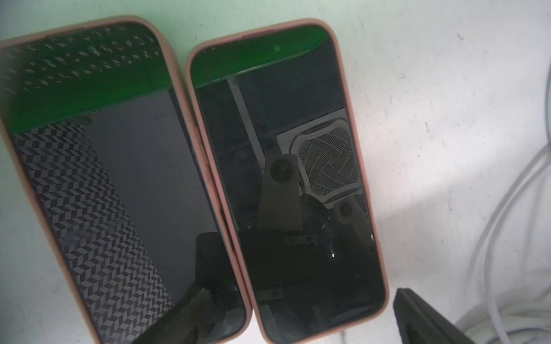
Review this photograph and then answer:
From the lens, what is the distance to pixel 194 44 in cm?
9.5

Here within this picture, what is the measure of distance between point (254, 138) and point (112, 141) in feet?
0.216

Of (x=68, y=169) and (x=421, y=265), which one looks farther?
(x=421, y=265)

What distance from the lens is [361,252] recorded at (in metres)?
0.107

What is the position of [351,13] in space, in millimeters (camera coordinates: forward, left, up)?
(104, -38, 82)

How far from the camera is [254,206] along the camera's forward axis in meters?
0.098

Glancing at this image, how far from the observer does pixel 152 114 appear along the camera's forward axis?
0.301ft

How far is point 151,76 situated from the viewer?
3.58 inches

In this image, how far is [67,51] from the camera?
3.18 inches

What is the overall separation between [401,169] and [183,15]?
13.9 cm

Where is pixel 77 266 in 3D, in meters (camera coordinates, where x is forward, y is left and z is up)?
(0.089, 0.094, -0.040)

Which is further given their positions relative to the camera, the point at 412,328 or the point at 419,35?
the point at 419,35

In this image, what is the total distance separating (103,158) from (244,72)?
7.6cm

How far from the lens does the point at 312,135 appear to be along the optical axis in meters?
0.099

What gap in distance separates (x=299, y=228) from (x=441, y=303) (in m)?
0.108

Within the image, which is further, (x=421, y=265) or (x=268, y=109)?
(x=421, y=265)

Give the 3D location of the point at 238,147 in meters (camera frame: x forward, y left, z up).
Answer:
(0.094, 0.021, 0.013)

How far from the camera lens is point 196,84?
0.088 metres

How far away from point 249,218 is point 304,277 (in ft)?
0.141

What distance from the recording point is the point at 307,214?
102 mm

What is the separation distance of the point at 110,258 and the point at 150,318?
0.114 feet
